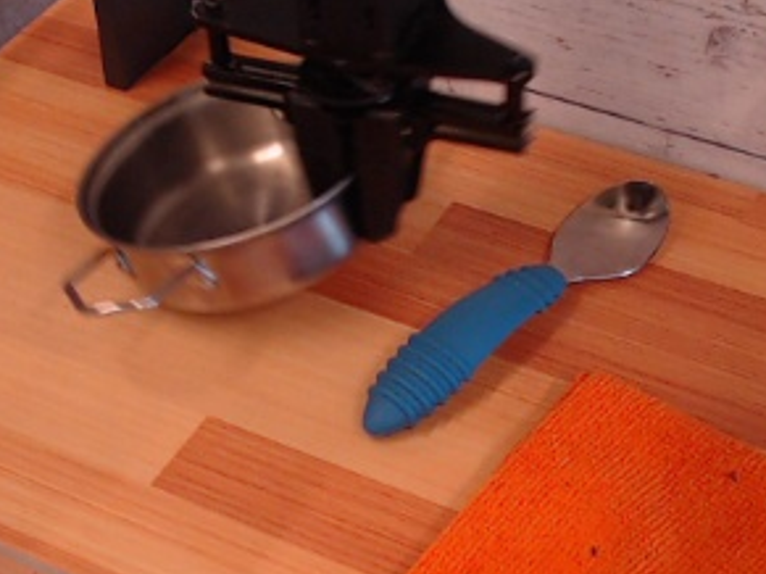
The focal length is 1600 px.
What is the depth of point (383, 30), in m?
0.437
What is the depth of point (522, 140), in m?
0.459
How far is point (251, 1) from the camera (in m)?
0.466
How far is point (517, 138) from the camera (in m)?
0.455
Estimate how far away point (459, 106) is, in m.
0.460
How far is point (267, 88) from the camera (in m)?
0.475
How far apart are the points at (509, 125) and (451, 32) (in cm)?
3.1
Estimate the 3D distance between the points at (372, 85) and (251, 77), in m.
0.037
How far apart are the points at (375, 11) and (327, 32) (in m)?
0.018
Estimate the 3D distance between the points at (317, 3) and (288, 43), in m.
0.019
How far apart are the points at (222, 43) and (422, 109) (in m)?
0.064
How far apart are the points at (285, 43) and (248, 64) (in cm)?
2.5
